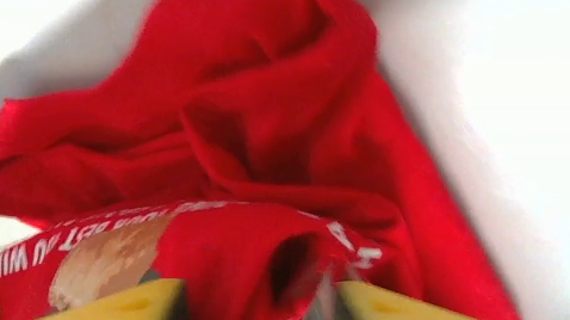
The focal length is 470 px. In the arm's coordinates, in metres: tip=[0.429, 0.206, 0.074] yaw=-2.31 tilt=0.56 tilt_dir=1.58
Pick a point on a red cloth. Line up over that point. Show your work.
Red cloth: at (249, 93)
Spot straight below the gripper: (260, 302)
Offset right in the picture: about -0.024 m
Offset up in the picture: about 0.009 m
Picture right, in the arm's axes = (cos(yaw), sin(yaw)) = (cos(-2.31), sin(-2.31)) = (-0.674, -0.739)
Picture up, in the arm's axes = (-sin(yaw), cos(yaw)) = (0.739, -0.674)
Move = offset right * picture right + offset up * picture up = -0.024 * (-0.674, -0.739) + 0.009 * (0.739, -0.674) = (0.023, 0.012) m
Goal = tip + move = (0.429, 0.206) + (0.023, 0.012) = (0.452, 0.218) m
Distance to move = sqrt(0.023^2 + 0.012^2) = 0.026 m
Lined up to begin with (within 0.02 m)? 0.026 >= 0.02, so no
